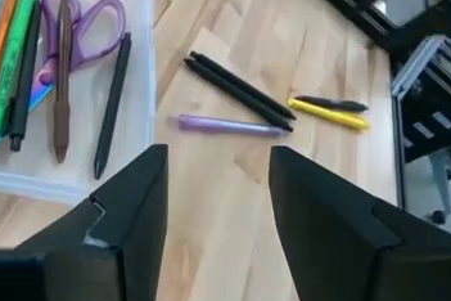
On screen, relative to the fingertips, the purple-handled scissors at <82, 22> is higher.
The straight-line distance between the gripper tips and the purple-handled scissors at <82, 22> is 28.9 centimetres.
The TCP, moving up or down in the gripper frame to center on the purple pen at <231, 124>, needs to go 11.9 centimetres down.
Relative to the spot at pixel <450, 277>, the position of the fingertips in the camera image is higher.
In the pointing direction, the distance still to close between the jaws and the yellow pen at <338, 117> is 37.8 centimetres.
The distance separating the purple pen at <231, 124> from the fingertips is 31.5 centimetres.
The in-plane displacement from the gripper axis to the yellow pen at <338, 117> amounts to 18.2 centimetres right and 15.1 centimetres down.
